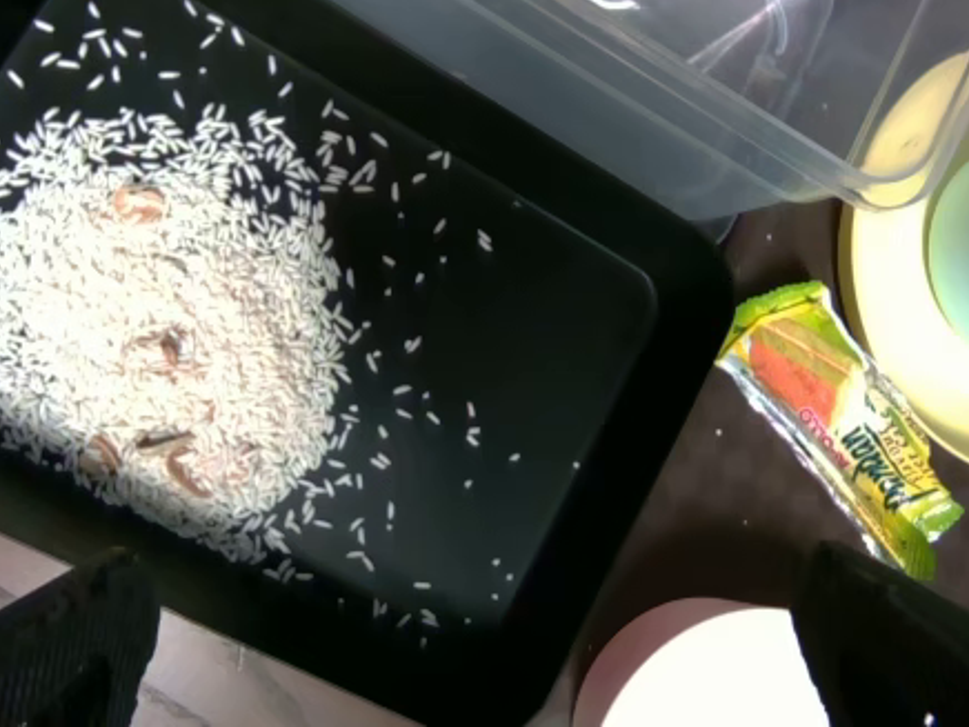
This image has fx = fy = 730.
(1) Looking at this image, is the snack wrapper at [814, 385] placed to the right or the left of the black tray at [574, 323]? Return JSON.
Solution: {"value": "right"}
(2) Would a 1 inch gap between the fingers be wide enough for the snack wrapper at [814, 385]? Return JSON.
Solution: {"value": false}
